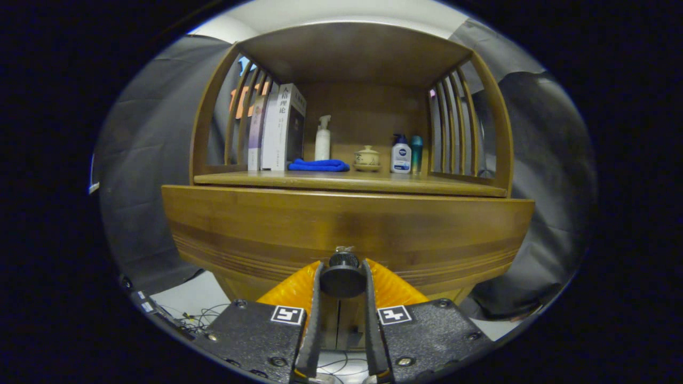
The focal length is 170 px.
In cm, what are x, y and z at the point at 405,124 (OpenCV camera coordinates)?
(19.0, -26.0, 48.9)

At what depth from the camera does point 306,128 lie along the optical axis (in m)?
0.510

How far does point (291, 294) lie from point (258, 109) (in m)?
0.463

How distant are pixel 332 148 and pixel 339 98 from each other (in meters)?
0.204

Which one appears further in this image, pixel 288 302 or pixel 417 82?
pixel 417 82

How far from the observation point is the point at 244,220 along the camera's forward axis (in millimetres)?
157

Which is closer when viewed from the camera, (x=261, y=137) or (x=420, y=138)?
(x=261, y=137)

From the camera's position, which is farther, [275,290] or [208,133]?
[208,133]

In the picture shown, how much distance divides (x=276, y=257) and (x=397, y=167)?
0.426 metres

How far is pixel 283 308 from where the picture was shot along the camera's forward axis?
63 mm

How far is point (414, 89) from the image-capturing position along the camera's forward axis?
0.454 m

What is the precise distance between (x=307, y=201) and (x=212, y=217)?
0.418 ft

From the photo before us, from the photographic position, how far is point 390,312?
2.38 inches

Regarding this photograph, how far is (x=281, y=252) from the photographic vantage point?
0.161 m

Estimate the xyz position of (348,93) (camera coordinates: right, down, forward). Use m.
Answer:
(0.006, -0.387, 0.479)

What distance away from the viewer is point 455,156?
358 millimetres

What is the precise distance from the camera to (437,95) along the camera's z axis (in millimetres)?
385

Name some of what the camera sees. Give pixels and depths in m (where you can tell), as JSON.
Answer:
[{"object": "cabinet", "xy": [347, 224], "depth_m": 0.156}, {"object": "folded cloth", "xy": [318, 165], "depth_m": 0.391}, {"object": "drawer knob", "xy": [342, 273], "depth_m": 0.110}, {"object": "spray bottle", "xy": [322, 138], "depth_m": 0.474}, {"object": "lidded cup", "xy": [367, 157], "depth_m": 0.446}, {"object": "worktop", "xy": [373, 182]}]
